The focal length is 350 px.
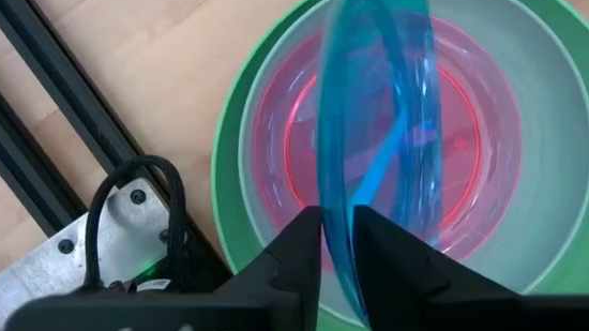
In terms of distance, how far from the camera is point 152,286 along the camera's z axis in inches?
7.00

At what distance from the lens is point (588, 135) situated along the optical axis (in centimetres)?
20.7

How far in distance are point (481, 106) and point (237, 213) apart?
0.165 m

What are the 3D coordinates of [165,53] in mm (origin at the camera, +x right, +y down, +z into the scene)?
(-87, -75, 233)

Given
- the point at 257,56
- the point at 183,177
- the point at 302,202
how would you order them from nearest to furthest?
the point at 257,56 → the point at 302,202 → the point at 183,177

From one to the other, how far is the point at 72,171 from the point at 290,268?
0.746 feet

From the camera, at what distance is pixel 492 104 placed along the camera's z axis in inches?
8.31

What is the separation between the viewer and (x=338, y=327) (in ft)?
0.701

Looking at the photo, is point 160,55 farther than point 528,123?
Yes

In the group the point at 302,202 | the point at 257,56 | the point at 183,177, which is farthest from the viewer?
the point at 183,177

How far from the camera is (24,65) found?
9.05 inches

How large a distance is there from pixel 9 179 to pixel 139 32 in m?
0.127

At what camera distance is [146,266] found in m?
0.207

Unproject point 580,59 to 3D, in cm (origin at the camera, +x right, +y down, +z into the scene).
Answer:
(17.3, -6.4, 20.4)

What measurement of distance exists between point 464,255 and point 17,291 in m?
0.283

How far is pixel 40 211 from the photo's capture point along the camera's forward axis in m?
0.223

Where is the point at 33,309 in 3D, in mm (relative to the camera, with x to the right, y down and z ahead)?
(-26, 15, 35)

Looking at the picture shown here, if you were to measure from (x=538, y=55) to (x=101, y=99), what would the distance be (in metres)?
0.274

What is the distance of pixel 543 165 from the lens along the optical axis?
210 mm

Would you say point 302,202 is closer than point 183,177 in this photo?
Yes

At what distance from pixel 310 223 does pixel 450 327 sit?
0.045m

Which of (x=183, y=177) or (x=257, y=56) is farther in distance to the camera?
(x=183, y=177)

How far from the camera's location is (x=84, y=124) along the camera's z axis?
220 mm
